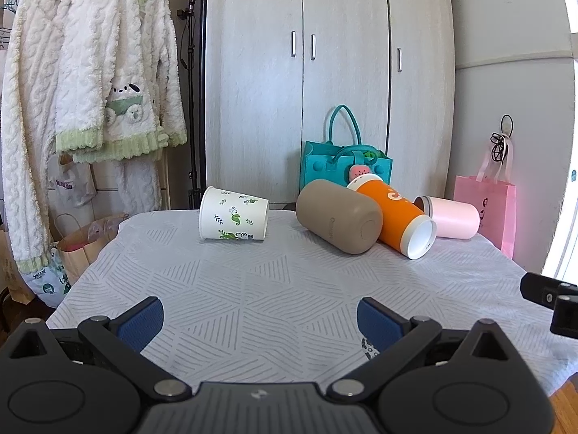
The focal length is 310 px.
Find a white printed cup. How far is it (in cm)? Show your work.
Position in the image: (229, 215)
Endpoints: (199, 212), (267, 216)
Size in pixels = sqrt((267 - 199)^2 + (216 - 212)^2) = 68 px
True size ≈ 8.2 cm
Distance = focal length * true size / size in pixels = 310 * 8.2 / 68 = 37.4 cm
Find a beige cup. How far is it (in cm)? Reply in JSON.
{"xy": [344, 217], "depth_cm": 34.1}
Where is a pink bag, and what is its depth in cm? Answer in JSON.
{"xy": [493, 197], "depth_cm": 77.7}
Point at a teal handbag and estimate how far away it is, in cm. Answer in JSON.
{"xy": [328, 162], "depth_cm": 87.8}
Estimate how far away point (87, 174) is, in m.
1.106
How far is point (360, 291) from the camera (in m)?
0.293
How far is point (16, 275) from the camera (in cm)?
96.0
